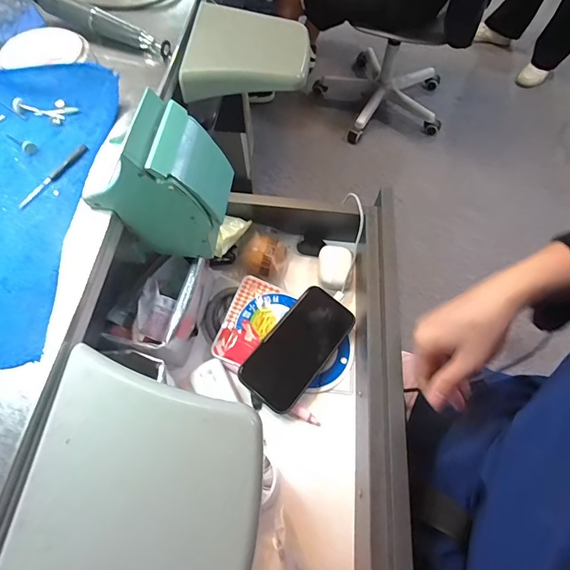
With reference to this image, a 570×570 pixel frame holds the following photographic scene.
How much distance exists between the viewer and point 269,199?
496mm

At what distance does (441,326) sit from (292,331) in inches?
7.11

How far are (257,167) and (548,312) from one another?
127.4 cm

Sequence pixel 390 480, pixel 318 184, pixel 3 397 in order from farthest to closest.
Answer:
pixel 318 184 > pixel 390 480 > pixel 3 397

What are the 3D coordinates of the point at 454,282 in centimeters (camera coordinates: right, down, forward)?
(55.8, -1.0, 125.0)

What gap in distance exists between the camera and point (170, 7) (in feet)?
1.61

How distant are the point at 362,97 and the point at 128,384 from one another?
1.82 m

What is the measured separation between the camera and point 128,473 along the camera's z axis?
10.75 inches

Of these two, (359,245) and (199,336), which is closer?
(199,336)

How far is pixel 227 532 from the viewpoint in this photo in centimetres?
27.1

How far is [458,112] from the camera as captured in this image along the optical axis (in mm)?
1679

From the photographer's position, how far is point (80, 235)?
12.98 inches

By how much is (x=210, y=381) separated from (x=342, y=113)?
1552 millimetres

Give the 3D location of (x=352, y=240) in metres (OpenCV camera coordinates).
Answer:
(0.098, -0.065, 0.550)

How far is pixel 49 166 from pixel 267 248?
0.816ft

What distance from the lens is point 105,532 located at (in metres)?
0.25

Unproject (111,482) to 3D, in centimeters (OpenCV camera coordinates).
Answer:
(-11.4, 12.9, 26.8)

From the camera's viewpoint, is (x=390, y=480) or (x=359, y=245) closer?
(x=390, y=480)

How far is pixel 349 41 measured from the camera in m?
1.78

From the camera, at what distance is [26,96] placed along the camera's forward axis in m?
0.40

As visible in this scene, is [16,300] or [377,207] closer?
[16,300]

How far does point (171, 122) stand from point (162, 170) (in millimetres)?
51

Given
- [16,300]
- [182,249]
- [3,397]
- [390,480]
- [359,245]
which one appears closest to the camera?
[3,397]
